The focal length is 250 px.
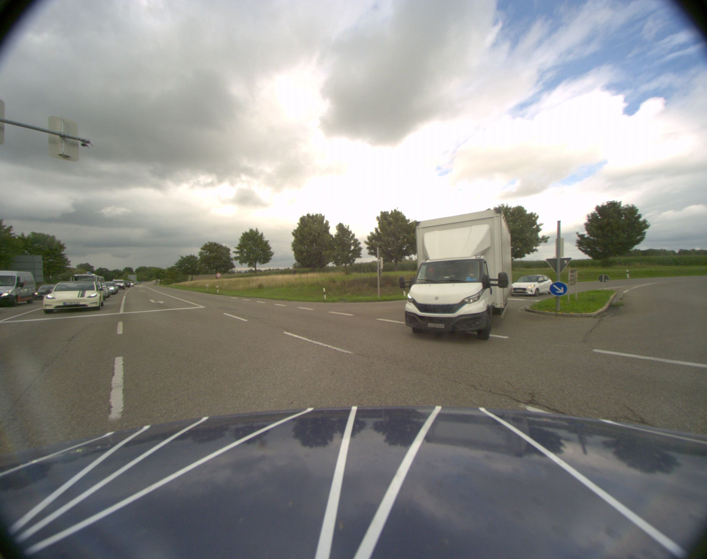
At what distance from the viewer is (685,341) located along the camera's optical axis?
6340mm

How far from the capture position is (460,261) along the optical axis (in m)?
7.35

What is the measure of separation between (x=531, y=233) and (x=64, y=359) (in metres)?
44.5

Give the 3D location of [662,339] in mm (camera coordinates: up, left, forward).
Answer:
(-1508, -8030, 6491)

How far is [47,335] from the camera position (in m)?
7.87

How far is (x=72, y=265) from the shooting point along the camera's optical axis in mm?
48667

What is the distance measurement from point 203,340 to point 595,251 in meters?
58.3

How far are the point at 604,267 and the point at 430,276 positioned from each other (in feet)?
166

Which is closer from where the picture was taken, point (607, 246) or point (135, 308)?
point (135, 308)

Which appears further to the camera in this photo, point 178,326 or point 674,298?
point 674,298

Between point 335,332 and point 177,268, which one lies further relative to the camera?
point 177,268

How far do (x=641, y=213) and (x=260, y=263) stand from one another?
62063mm

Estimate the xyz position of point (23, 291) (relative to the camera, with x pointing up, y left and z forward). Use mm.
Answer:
(-667, 22788, 17060)

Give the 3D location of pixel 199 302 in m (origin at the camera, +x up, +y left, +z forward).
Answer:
(-1.53, 12.07, 19.32)

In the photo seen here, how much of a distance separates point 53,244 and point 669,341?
7623cm

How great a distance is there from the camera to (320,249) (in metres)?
47.4

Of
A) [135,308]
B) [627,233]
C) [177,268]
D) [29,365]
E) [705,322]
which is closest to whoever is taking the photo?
[29,365]

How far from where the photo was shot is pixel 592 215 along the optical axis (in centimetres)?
4260

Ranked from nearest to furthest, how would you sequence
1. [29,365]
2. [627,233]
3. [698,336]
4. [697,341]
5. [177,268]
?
[29,365] < [697,341] < [698,336] < [627,233] < [177,268]

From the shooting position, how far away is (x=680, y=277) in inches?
1128

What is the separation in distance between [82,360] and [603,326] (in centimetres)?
1433

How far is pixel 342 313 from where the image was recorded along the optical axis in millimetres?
11924

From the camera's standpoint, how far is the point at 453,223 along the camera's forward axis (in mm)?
8146
